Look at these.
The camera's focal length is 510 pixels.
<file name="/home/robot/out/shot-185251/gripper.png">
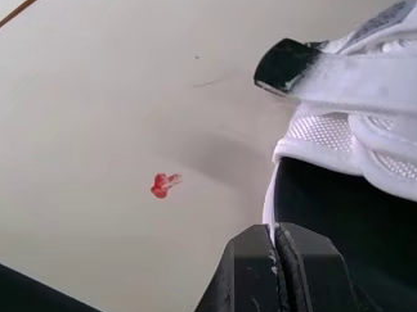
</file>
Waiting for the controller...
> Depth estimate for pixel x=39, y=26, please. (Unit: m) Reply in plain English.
0.276 metres, roughly.
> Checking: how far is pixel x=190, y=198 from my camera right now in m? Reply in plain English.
Around 0.196 metres.
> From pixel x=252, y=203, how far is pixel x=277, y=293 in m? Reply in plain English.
approx 0.123 metres
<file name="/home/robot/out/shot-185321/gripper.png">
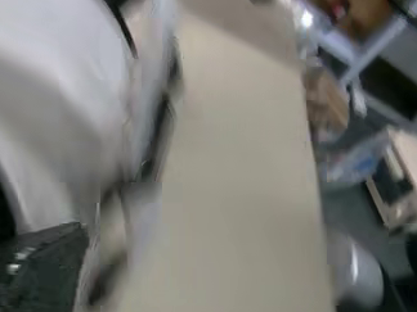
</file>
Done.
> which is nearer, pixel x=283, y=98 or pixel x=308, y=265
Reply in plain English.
Pixel x=308, y=265 is in front.
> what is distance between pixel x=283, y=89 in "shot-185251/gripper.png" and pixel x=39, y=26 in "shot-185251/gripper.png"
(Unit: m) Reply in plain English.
Somewhere around 0.153 metres.
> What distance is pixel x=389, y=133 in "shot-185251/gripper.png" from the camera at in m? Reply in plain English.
About 0.143 metres.
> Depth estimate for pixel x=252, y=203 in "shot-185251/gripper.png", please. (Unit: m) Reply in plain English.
Close to 0.191 metres.
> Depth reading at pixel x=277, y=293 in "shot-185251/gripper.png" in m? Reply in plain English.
The camera is 0.068 metres from pixel x=277, y=293 in "shot-185251/gripper.png".
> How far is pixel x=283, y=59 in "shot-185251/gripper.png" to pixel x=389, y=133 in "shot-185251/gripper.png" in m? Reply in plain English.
Estimated: 0.064 metres.
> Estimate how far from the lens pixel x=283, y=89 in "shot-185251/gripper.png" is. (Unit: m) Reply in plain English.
It's 0.187 metres away.
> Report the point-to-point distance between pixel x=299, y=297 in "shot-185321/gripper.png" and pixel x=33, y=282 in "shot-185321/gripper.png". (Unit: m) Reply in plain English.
~0.168 metres
